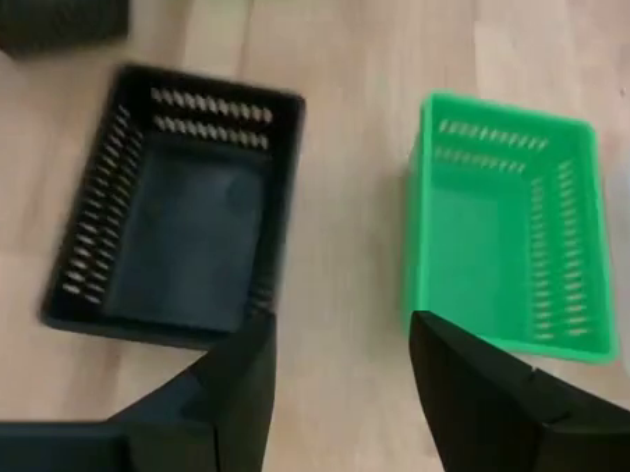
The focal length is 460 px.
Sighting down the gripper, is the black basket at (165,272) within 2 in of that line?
nope
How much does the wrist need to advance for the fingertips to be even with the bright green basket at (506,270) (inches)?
7.3 in
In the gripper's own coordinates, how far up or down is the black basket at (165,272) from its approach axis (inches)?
down 2.1 in
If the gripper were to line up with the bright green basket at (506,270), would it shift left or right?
right
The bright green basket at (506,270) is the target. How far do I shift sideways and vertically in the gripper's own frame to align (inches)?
right 5.0 in; down 2.5 in
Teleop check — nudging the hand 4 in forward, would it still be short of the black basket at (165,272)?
yep
